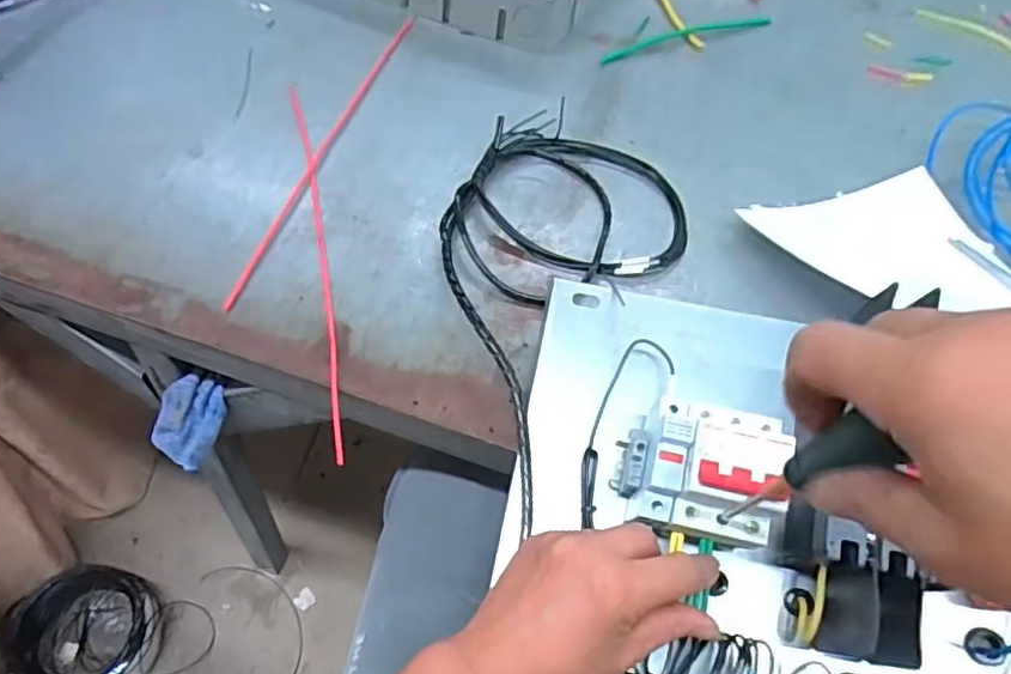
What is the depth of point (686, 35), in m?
0.74
